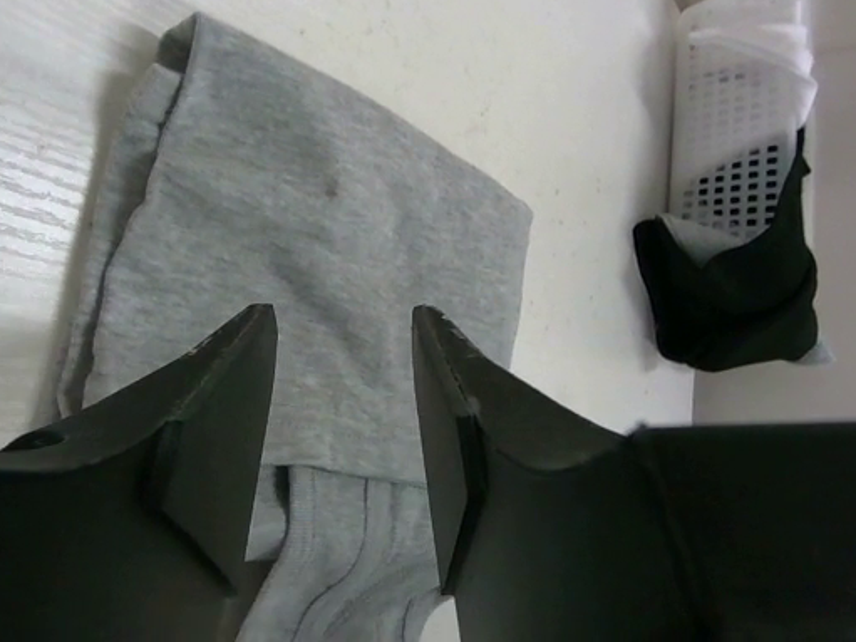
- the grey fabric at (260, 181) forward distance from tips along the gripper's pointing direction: 57 millimetres.
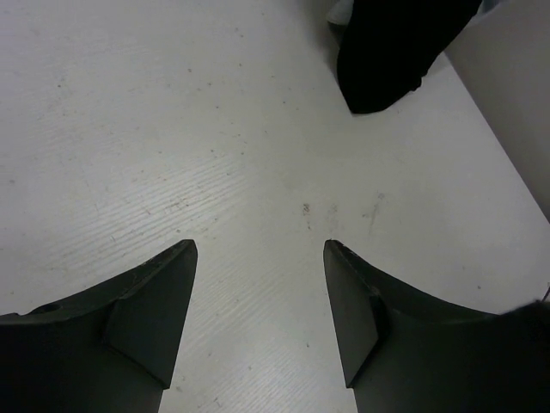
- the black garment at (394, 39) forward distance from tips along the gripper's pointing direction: 273 millimetres.
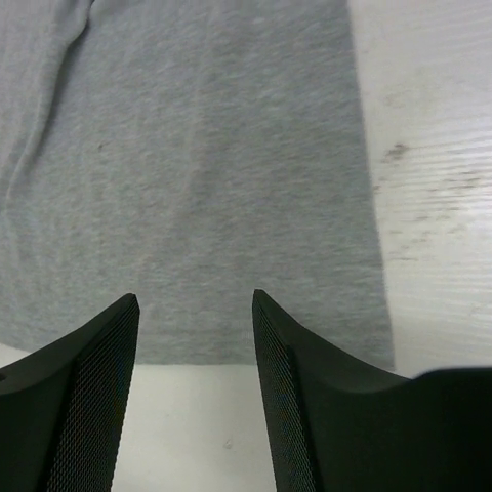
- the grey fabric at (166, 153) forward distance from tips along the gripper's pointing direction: 126 millimetres.
